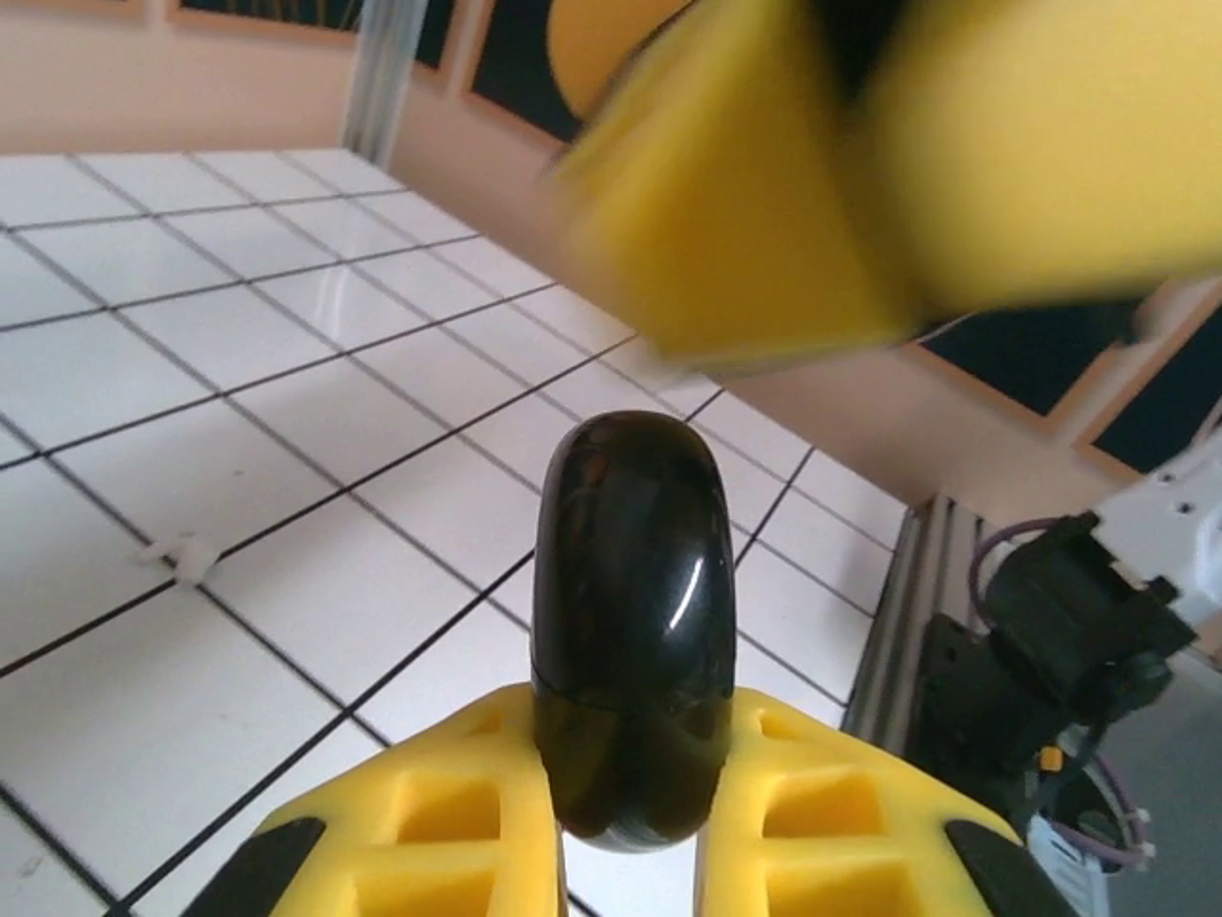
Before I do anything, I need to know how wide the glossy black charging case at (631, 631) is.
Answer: 2 centimetres
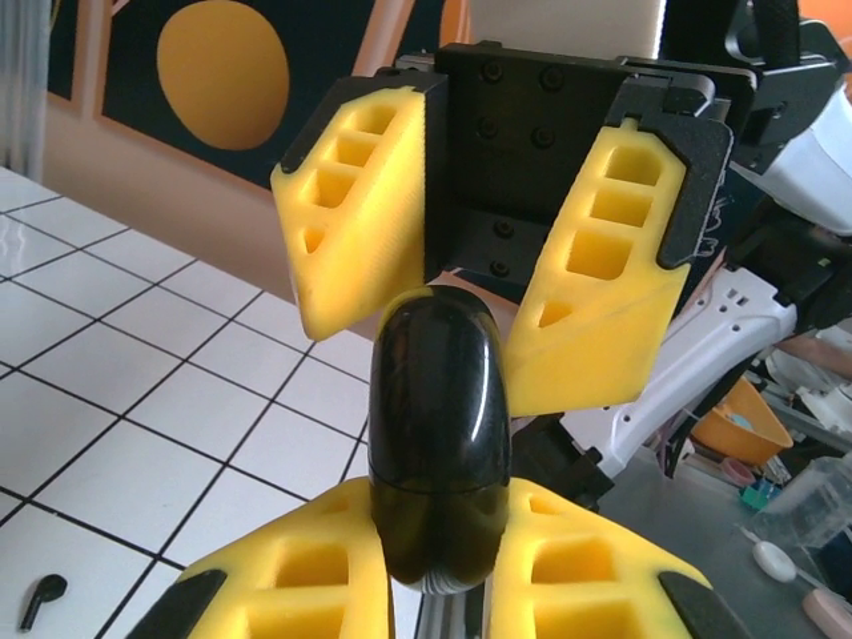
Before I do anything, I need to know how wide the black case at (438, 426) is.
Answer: 2 centimetres
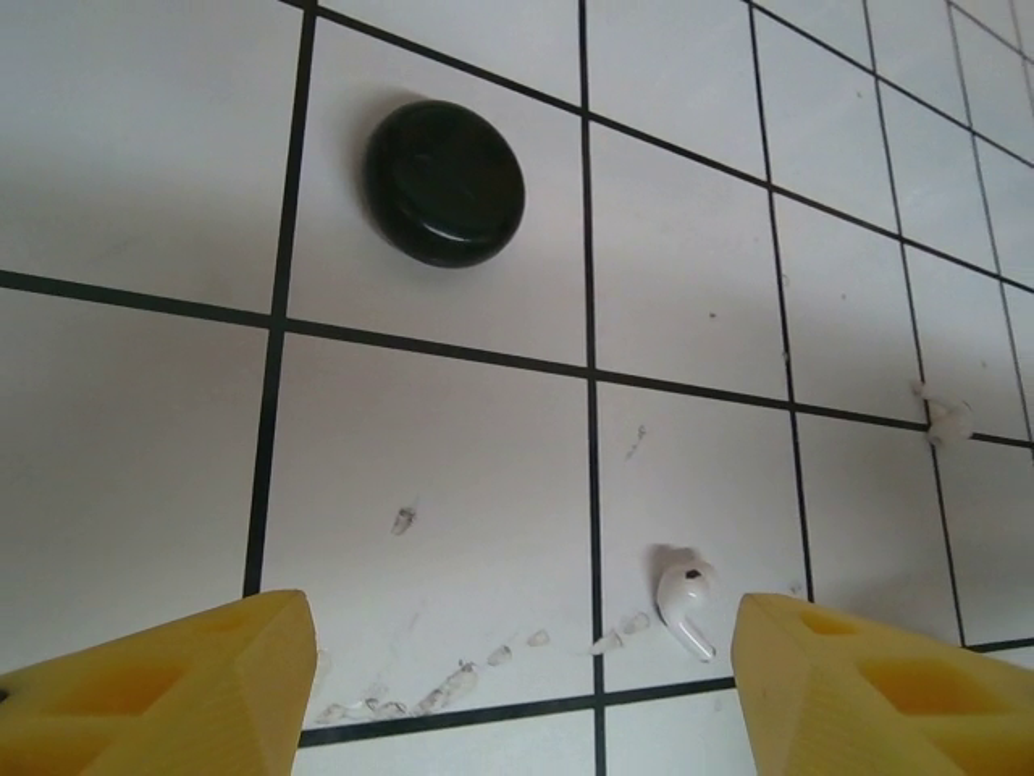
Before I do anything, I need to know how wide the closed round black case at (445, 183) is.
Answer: 5 centimetres
